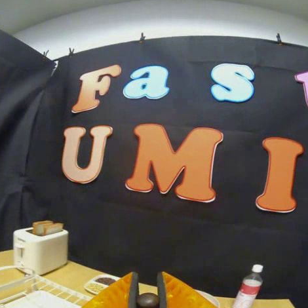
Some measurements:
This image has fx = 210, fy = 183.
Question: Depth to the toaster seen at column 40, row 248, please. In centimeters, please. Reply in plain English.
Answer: Along the camera's viewing axis, the toaster seen at column 40, row 248 is 52.3 cm out.

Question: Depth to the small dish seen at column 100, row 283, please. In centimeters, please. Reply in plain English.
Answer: Along the camera's viewing axis, the small dish seen at column 100, row 283 is 54.7 cm out.

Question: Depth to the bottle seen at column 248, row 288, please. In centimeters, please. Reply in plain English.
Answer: Along the camera's viewing axis, the bottle seen at column 248, row 288 is 43.0 cm out.

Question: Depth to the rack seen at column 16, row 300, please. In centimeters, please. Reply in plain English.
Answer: Along the camera's viewing axis, the rack seen at column 16, row 300 is 31.7 cm out.

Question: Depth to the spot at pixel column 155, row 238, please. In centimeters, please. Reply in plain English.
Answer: Along the camera's viewing axis, the spot at pixel column 155, row 238 is 71.2 cm out.

